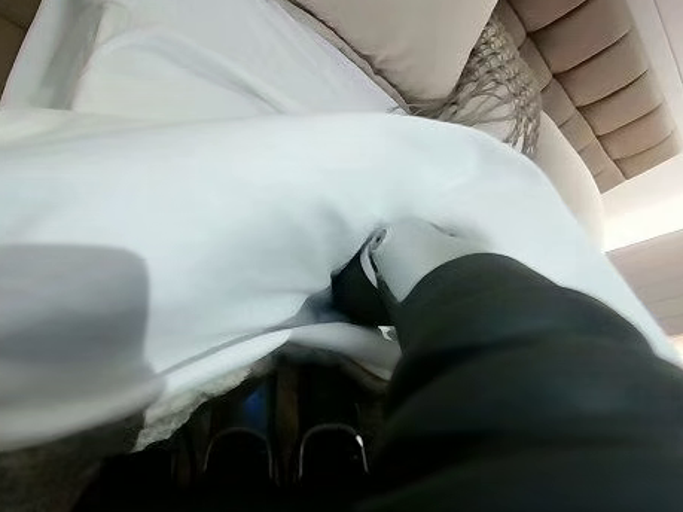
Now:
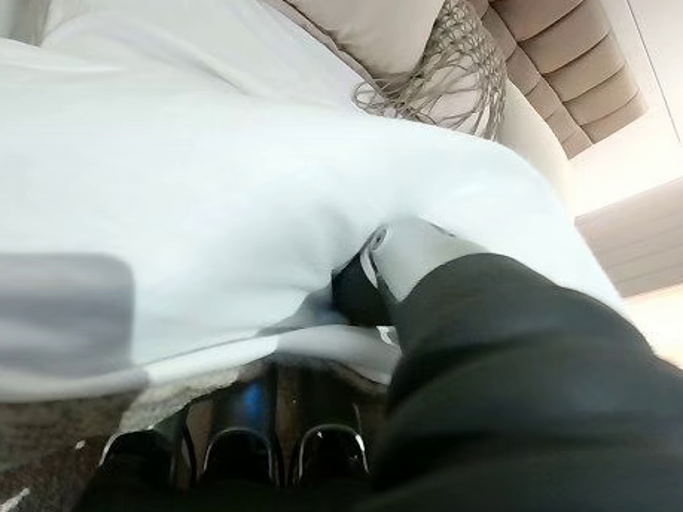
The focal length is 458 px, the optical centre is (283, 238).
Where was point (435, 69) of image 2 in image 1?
[469, 97]
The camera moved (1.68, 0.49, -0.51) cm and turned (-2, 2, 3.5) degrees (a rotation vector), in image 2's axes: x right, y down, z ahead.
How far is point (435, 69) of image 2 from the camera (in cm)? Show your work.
Same point in image 1: (469, 97)
Lens distortion: small
Without the rotation = (469, 97) rotated by (2, -2, -3.5) degrees = (443, 71)
Parallax in x = 443 - 435 = 8 px, too small to triangulate
Estimated depth ≈ 96.5 cm
